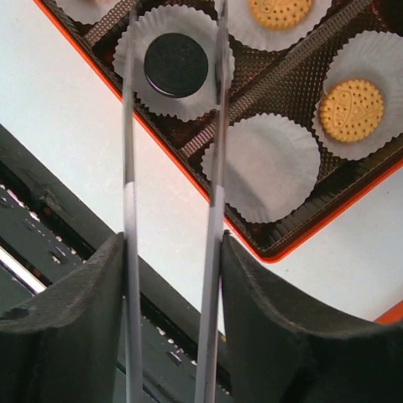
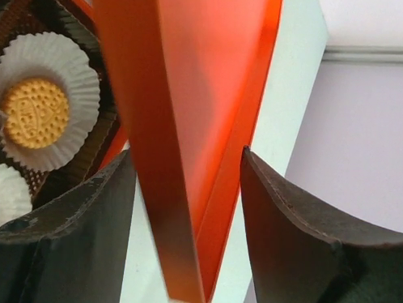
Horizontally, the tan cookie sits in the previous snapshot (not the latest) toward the right.
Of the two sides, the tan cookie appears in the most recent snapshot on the left.
